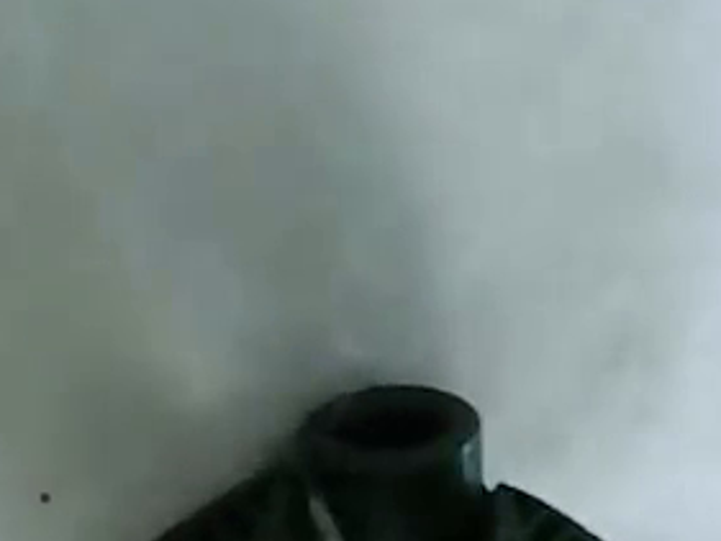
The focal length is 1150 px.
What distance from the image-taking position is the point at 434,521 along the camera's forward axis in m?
0.120

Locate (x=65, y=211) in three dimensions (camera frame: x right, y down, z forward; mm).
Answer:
(-29, -6, 117)

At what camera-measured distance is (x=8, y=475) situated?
123mm

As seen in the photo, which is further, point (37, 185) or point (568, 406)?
point (568, 406)

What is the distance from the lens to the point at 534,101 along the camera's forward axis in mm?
133

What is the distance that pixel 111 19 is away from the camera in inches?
4.44

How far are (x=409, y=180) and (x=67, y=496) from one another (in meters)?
0.051

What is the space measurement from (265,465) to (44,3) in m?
0.056

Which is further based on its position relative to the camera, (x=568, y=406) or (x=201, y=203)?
(x=568, y=406)

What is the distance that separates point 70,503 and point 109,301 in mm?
23

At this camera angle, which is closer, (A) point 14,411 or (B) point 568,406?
(A) point 14,411

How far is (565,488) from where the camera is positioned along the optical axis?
15.2 cm

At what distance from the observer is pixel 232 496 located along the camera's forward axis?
0.415 ft

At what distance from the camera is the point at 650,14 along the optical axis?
136mm

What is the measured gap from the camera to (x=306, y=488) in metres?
0.128

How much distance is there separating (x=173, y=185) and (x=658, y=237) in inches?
2.47

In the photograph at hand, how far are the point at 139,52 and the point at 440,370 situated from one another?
2.04 inches

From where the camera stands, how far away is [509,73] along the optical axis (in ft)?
0.428

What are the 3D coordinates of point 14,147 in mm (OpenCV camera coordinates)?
(-33, -12, 113)

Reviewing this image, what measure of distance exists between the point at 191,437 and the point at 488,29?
0.184 ft

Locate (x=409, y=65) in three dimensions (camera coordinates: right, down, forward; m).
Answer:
(0.005, -0.022, 0.126)
